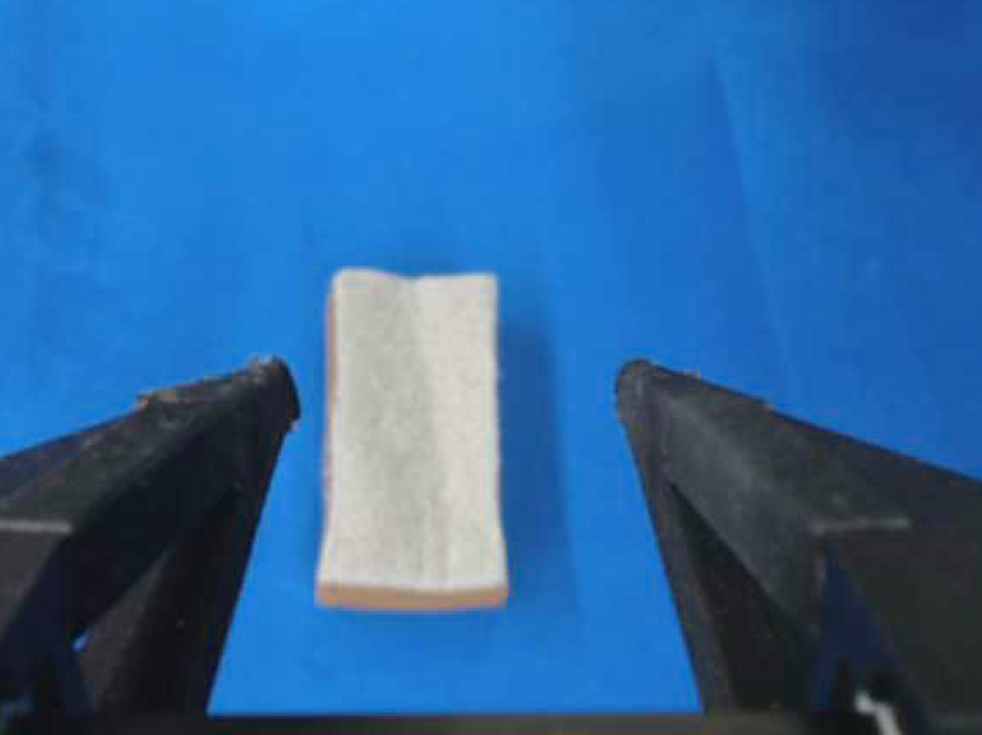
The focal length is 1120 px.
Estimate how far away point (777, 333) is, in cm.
41.1
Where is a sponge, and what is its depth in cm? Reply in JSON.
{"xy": [413, 535], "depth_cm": 33.8}
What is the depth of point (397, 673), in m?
0.344
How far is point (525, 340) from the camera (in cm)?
39.8
